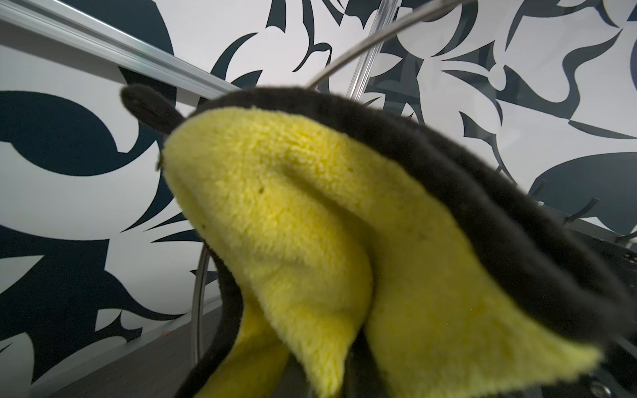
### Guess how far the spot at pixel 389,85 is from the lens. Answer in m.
0.618 metres

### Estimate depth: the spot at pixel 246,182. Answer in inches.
2.2 inches

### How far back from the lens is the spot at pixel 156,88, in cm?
28.4 centimetres

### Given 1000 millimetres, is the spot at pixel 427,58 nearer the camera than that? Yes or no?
Yes

